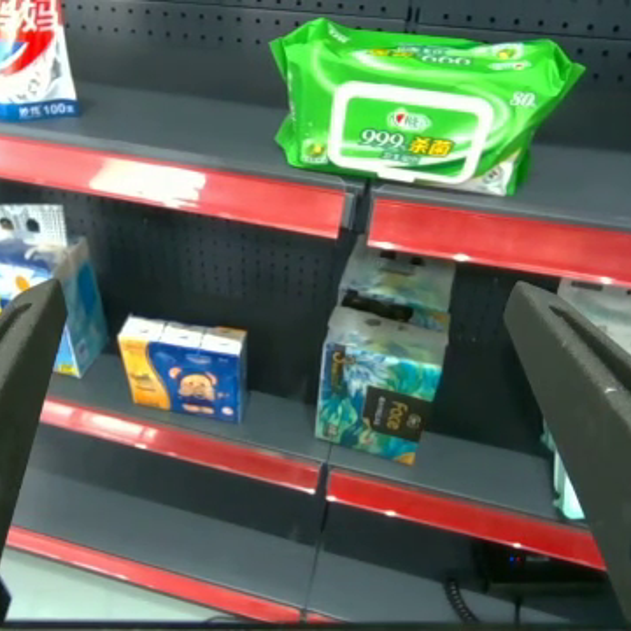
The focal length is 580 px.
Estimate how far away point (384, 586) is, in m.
0.96
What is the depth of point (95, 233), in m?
0.95
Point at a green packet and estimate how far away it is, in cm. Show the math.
Position in the image: (419, 107)
Opposite edges: (290, 94), (543, 119)
Size in the image = √((543 − 290)² + (119 − 94)²) = 254 px
Actual size ≈ 18.7 cm
Depth = focal length × actual size ÷ size in the image = 580 × 18.7 ÷ 254 = 42.7 cm
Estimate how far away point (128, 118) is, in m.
0.56
